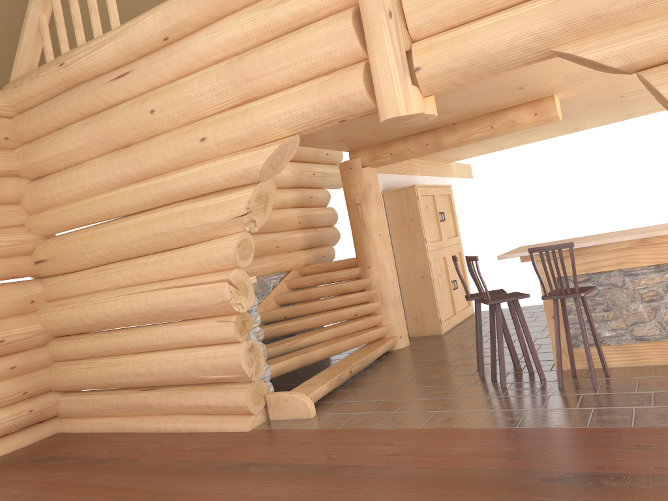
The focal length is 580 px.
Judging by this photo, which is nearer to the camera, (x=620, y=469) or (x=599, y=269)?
(x=620, y=469)

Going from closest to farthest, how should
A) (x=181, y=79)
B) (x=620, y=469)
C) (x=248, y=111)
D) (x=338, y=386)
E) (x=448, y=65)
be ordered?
1. (x=620, y=469)
2. (x=448, y=65)
3. (x=248, y=111)
4. (x=181, y=79)
5. (x=338, y=386)

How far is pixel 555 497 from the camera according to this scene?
10.9ft

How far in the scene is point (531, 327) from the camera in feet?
27.4

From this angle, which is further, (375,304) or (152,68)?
(375,304)

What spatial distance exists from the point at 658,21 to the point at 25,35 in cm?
692

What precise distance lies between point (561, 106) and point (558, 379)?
4.50 m

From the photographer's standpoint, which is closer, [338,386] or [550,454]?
[550,454]

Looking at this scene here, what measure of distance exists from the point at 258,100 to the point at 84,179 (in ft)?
8.34

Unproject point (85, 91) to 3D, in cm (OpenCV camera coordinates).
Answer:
(-283, -182, 660)

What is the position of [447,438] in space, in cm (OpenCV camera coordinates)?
(90, 149, 458)

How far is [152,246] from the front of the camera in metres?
6.42

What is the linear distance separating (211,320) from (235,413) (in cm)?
98

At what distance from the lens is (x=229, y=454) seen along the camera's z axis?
17.0 feet

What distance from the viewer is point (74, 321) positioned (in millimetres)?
6893

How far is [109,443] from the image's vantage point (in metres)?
6.32

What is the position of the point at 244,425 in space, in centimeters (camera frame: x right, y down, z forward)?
(-90, 176, 583)

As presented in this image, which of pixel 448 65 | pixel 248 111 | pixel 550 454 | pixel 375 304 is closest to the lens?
pixel 550 454

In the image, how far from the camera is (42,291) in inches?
291

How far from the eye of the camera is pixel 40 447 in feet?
22.0

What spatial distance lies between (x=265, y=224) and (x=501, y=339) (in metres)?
4.11

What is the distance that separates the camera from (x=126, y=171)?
20.8ft

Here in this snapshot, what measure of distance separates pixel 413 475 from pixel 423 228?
5.56m
